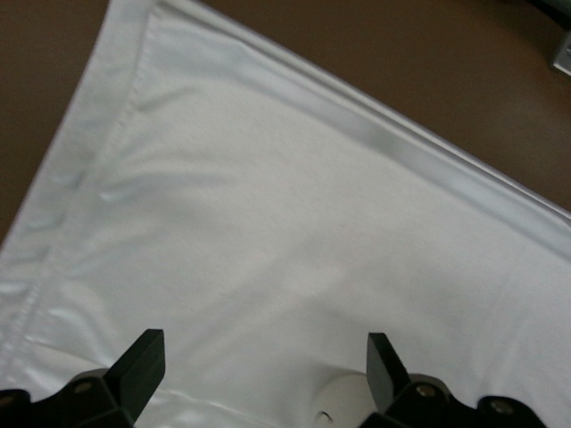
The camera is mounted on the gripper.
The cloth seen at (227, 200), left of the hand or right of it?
left
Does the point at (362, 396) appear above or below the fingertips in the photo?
below
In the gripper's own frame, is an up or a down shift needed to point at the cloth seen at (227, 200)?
up
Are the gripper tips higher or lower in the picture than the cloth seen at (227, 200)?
lower
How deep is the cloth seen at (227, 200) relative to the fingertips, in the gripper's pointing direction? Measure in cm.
around 18.6 centimetres
